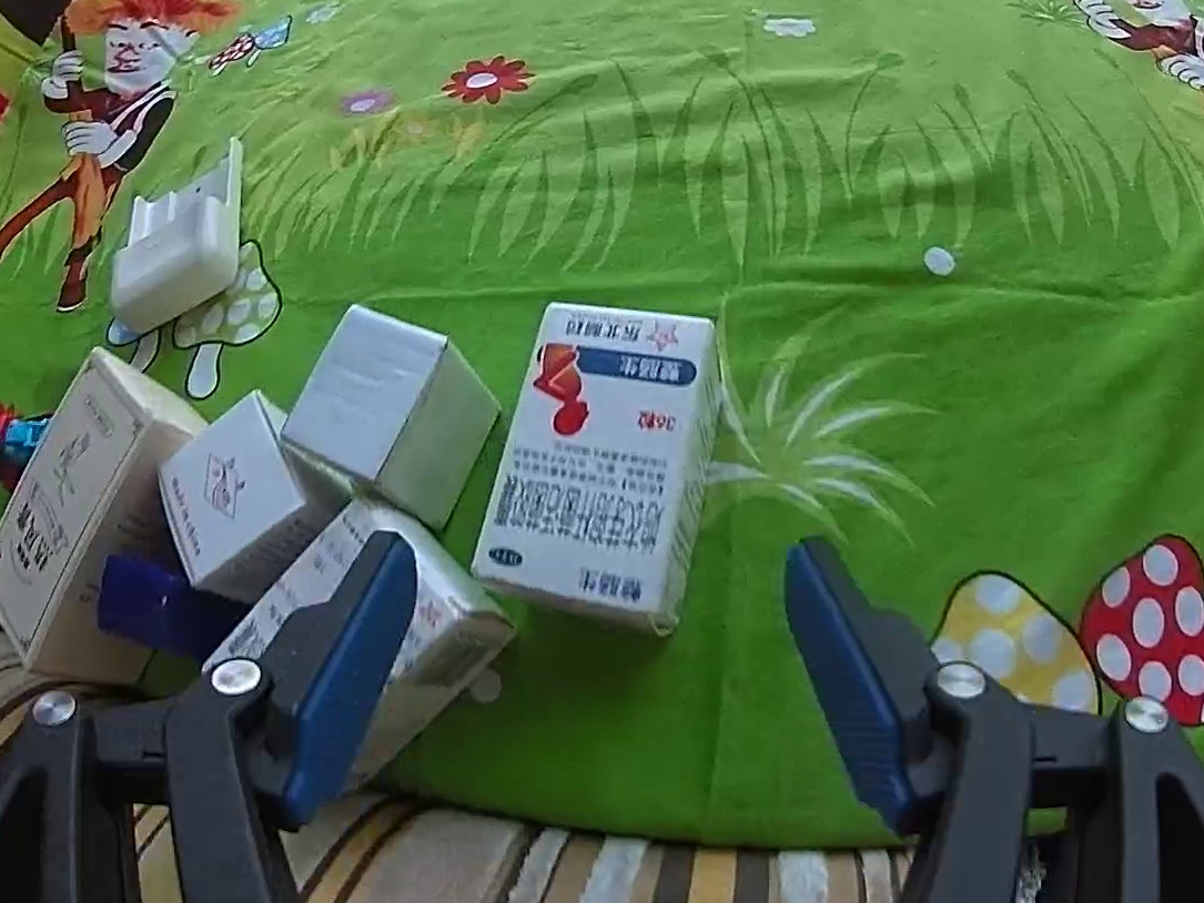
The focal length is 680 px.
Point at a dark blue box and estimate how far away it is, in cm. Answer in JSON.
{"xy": [149, 599], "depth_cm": 13.8}
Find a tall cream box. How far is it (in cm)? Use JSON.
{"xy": [82, 494], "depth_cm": 15.2}
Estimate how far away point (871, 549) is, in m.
0.158
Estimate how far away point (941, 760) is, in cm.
6.3
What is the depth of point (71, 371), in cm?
24.3
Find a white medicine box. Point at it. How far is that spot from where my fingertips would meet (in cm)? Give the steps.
Where the fingertips would meet: pixel (609, 549), depth ~ 12.9 cm
White medicine box: pixel (609, 460), depth ~ 14.1 cm
Ahead = object depth - fingertip depth = 14.1 - 12.9 = 1.2 cm
Right of the fingertips ~ 0.0 cm
Down from the fingertips ~ -1.6 cm
Distance = sqrt(ahead**2 + right**2 + down**2) = sqrt(1.2**2 + 0.0**2 + (-1.6)**2) = 2.0 cm
